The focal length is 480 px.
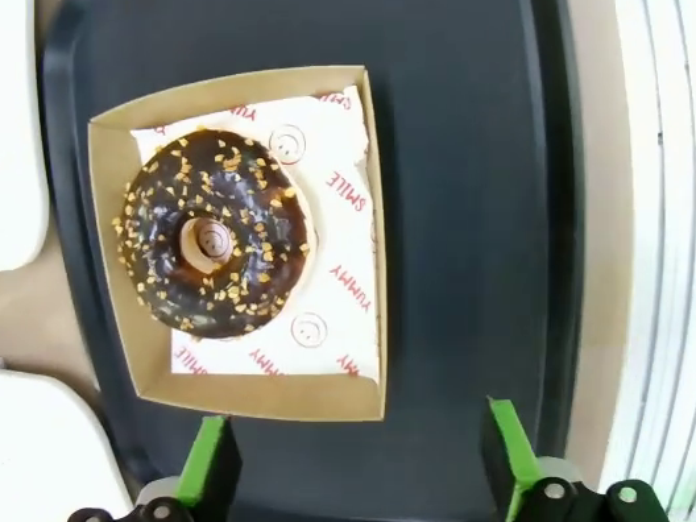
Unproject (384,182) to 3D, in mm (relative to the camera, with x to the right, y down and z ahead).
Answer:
(16, -35, 209)

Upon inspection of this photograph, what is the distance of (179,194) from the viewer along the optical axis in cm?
18.9

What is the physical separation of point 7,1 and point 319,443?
344 millimetres

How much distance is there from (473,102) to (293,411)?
162 mm

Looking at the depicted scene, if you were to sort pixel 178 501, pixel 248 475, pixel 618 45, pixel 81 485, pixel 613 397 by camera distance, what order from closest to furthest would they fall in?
pixel 178 501
pixel 618 45
pixel 613 397
pixel 248 475
pixel 81 485

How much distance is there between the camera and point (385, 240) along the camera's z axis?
0.700 ft

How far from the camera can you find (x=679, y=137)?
10.60 inches

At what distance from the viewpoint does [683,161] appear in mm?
272

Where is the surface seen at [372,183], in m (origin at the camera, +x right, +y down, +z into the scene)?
(0.010, -0.032, 0.197)

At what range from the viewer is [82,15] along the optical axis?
0.708ft

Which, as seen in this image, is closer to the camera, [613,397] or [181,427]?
[613,397]

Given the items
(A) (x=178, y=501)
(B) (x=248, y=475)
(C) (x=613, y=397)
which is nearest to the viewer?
(A) (x=178, y=501)

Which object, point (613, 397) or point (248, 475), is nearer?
point (613, 397)

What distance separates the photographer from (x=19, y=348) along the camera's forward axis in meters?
0.290

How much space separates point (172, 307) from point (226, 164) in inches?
2.70

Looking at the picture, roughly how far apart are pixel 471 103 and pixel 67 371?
295 mm

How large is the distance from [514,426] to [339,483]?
165mm

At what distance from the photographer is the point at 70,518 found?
0.087m

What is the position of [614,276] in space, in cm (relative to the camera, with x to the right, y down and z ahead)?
(11.9, 0.6, 19.1)

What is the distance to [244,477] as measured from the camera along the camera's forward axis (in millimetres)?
265

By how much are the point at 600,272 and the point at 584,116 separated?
0.068 m

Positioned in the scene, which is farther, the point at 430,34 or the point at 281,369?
the point at 281,369

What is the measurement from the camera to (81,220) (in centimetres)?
24.5
